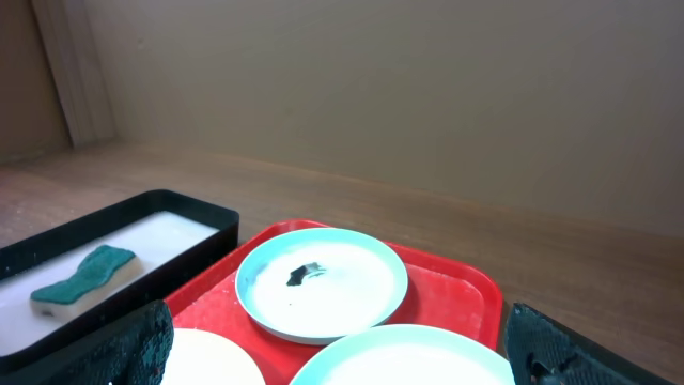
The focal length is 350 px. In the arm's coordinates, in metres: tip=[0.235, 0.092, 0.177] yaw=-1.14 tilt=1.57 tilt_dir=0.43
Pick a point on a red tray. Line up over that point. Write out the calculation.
Red tray: at (460, 289)
Spot straight below the gripper: below the picture
Offset right in the picture ~ 0.137 m
Offset up in the picture ~ 0.236 m
Picture right, in the arm's axes = (cos(yaw), sin(yaw)) = (cos(-1.14), sin(-1.14)) = (0.418, -0.909)
Picture up, in the arm's axes = (-sin(yaw), cos(yaw)) = (0.909, 0.418)
Move = offset right * picture right + offset up * picture up = 0.137 * (0.418, -0.909) + 0.236 * (0.909, 0.418) = (0.272, -0.026) m
New position = tip + move = (0.235, 0.092) + (0.272, -0.026) = (0.507, 0.066) m
Length of the move = sqrt(0.272**2 + (-0.026)**2) = 0.273 m
Lined up already (within 0.02 m)? 0.273 >= 0.02, so no
